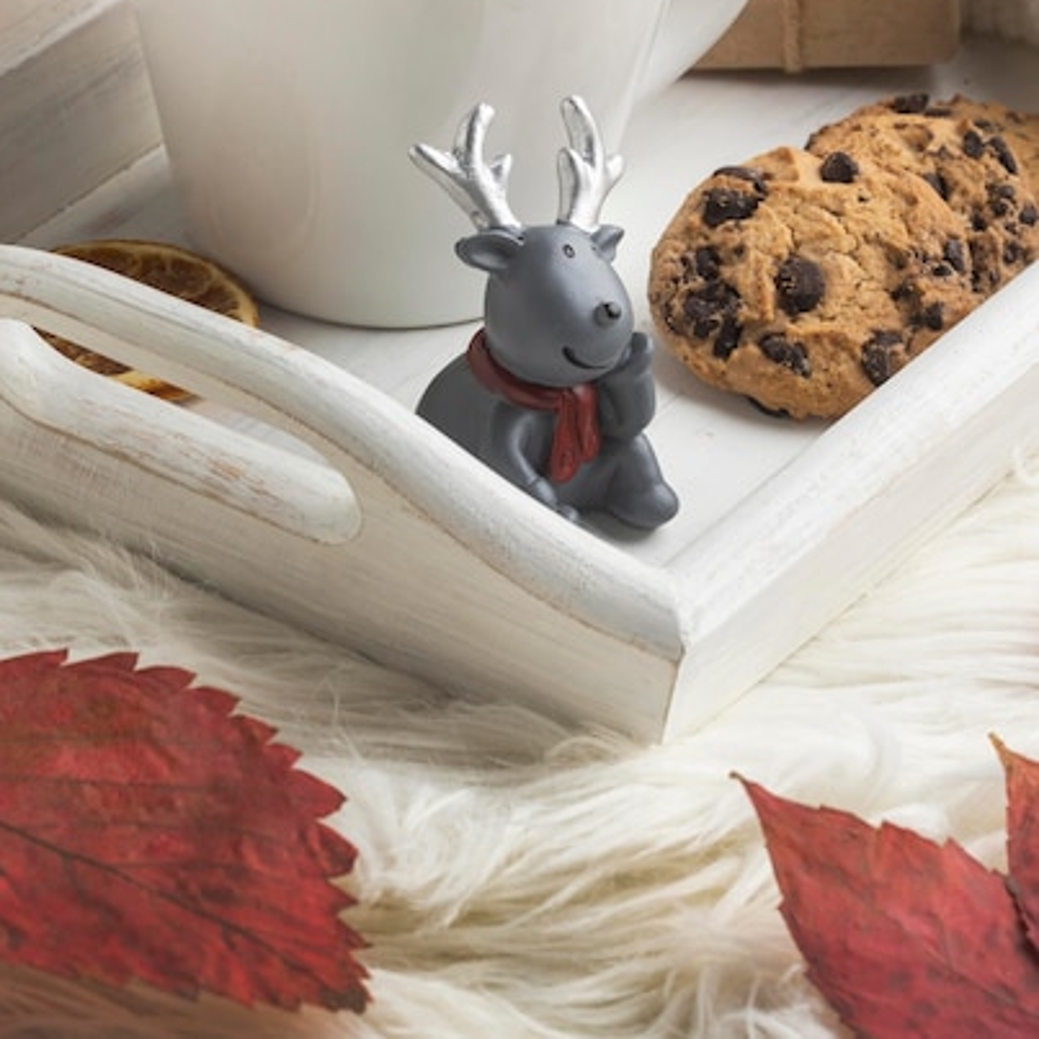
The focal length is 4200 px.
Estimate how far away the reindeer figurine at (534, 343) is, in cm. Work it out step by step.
Edge pixels: (488, 105), (558, 514)
Physical span ≈ 6.4 cm
Apparent span = √((558 − 488)² + (514 − 105)²) = 415 px
Distance = focal length × physical span / apparent span = 4200 × 6.4 / 415 = 64.8 cm
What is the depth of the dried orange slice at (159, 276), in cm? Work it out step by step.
Edge pixels: (59, 248), (254, 327)
Physical span ≈ 3.6 cm
Apparent span = √((254 − 59)² + (327 − 248)²) = 210 px
Distance = focal length × physical span / apparent span = 4200 × 3.6 / 210 = 72.0 cm
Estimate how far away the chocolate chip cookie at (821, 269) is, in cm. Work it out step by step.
Edge pixels: (686, 370), (921, 177)
Physical span ≈ 5.0 cm
Apparent span = √((921 − 686)² + (370 − 177)²) = 304 px
Distance = focal length × physical span / apparent span = 4200 × 5.0 / 304 = 69.1 cm
